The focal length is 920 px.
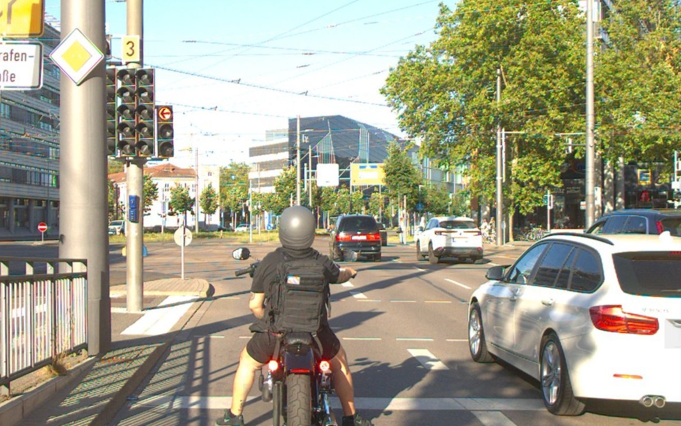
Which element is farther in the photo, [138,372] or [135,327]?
[135,327]

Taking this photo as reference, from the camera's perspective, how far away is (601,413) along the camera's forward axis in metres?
7.00

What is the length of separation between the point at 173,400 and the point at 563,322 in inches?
130

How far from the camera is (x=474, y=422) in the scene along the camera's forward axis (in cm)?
711

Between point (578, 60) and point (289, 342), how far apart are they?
5877 centimetres

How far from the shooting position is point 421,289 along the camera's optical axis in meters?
20.8

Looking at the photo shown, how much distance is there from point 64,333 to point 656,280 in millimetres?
5012

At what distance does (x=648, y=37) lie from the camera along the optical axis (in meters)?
65.9

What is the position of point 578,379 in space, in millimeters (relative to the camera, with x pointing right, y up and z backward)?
(1827, -1218, -7154)

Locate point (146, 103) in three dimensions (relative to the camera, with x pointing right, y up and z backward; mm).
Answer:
(-3088, 1670, -14533)

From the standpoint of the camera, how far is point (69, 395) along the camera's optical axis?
716 cm

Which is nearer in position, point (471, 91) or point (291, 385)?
point (291, 385)

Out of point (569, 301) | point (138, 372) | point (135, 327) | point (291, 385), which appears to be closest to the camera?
point (291, 385)

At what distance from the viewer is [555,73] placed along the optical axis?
62447mm

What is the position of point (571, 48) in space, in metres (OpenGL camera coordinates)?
(15.44, 10.52, -62.49)

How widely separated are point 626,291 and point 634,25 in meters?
66.6

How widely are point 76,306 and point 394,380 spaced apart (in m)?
3.15

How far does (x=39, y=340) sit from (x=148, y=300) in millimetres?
9615

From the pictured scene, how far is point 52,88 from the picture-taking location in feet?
20.1

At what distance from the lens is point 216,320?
13.7 m

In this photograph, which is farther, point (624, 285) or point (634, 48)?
point (634, 48)

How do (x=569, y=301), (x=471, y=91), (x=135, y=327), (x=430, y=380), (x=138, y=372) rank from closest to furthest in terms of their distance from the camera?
(x=569, y=301)
(x=138, y=372)
(x=430, y=380)
(x=135, y=327)
(x=471, y=91)

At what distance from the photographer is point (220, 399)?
7910mm
